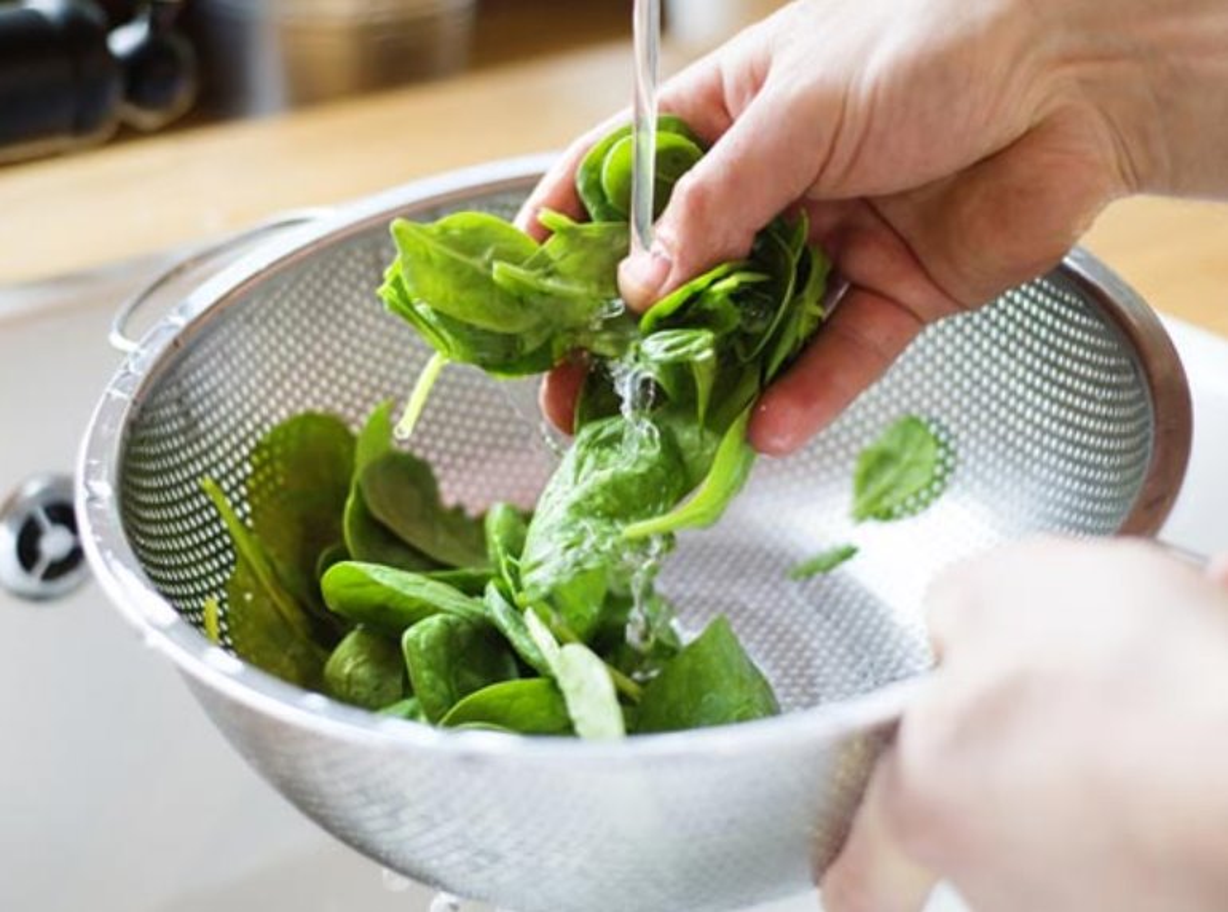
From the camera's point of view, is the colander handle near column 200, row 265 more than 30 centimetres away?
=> Yes.
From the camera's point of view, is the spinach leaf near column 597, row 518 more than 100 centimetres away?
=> No.
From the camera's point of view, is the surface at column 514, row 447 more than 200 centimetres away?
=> No.
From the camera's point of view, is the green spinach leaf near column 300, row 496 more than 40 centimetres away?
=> Yes.
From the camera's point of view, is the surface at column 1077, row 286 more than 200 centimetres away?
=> No.
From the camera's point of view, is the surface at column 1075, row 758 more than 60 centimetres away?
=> No.
